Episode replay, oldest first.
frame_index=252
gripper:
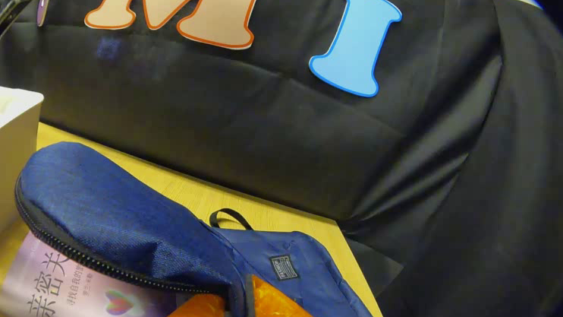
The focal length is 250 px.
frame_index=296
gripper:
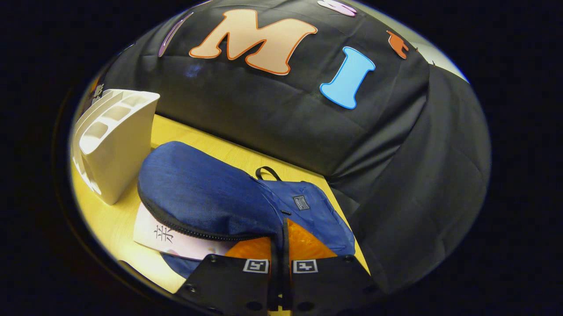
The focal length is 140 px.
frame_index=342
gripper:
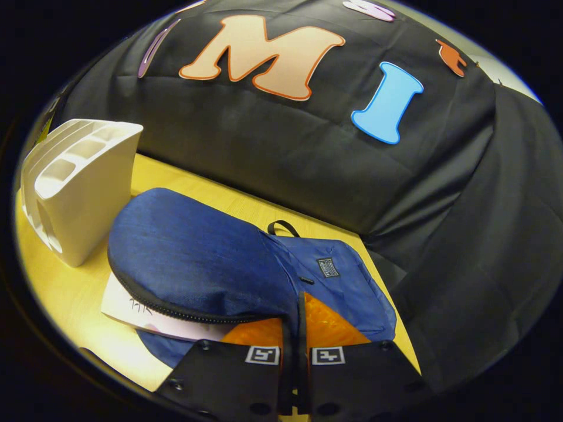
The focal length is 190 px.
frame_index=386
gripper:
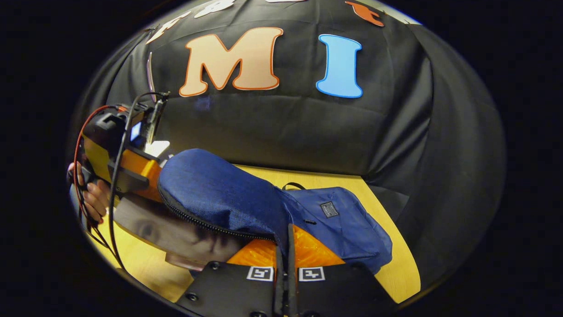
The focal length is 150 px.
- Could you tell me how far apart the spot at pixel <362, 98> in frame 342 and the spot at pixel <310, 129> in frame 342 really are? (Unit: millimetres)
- Roughly 181 mm.
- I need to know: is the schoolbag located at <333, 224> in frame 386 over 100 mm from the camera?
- Yes.
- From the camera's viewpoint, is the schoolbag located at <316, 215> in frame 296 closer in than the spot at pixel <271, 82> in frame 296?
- Yes.
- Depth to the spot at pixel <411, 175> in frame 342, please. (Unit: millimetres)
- Roughly 492 mm.
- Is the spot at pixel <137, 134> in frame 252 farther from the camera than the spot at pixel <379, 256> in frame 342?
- No.
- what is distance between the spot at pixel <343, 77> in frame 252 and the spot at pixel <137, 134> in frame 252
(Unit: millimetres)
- Roughly 469 mm.
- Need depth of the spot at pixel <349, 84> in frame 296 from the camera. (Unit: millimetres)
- Roughly 408 mm.
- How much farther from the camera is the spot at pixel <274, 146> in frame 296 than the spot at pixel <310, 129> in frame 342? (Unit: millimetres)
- 97 mm.
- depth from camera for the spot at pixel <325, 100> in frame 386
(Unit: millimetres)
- Roughly 446 mm.
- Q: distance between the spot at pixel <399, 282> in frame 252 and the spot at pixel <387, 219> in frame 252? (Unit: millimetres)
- Roughly 309 mm.
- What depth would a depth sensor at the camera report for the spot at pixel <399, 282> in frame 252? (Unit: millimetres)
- Roughly 686 mm.
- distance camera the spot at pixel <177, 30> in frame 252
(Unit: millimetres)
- Roughly 392 mm.
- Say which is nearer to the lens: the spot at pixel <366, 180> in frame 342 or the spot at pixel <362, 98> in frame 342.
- The spot at pixel <362, 98> in frame 342.
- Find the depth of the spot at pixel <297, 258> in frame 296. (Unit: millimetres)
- Roughly 80 mm.
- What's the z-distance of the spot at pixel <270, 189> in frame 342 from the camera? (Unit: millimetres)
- Roughly 541 mm.
